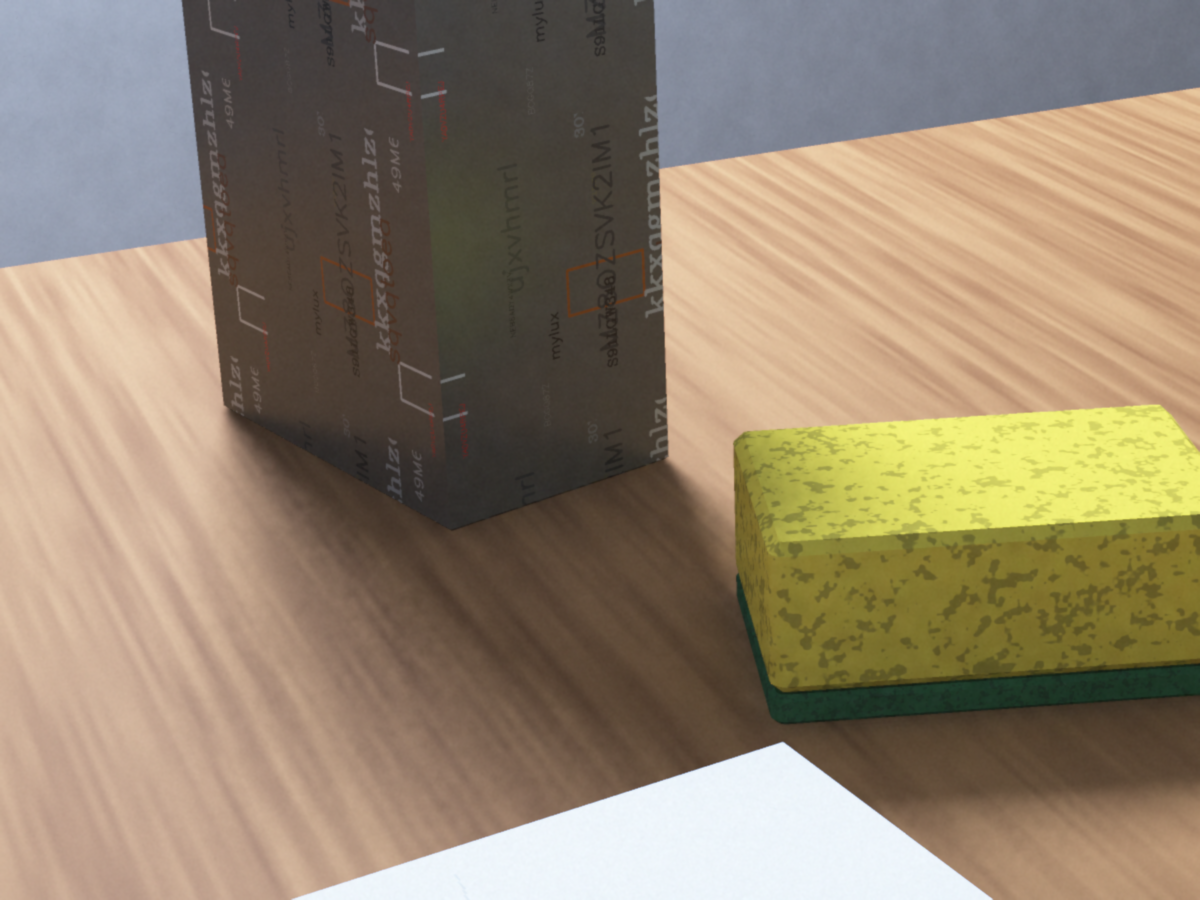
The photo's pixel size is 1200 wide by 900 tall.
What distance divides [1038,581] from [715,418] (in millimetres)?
157

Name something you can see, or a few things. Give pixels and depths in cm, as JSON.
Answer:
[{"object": "sponge", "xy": [969, 563], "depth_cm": 44.7}]

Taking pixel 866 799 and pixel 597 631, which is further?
pixel 597 631

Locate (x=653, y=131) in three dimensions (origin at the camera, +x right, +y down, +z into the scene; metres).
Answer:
(0.011, -0.068, 0.542)

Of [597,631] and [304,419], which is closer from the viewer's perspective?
[597,631]

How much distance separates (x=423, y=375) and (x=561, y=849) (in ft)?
0.638

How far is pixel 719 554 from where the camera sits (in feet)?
1.723

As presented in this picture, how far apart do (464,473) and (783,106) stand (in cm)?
344.0

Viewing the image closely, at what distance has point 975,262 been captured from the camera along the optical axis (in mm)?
691

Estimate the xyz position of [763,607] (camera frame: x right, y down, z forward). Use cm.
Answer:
(2.9, 2.8, 45.8)

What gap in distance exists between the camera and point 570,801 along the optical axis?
17.15 inches

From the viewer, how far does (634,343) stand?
0.556 metres

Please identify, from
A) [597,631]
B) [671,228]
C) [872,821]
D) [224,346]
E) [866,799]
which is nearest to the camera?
[872,821]

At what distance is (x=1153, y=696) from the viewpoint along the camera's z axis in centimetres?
46.0

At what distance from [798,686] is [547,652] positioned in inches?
2.23

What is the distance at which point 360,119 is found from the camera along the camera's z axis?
525mm

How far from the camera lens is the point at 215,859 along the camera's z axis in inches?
16.65

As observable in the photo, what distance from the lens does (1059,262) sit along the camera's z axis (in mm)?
688
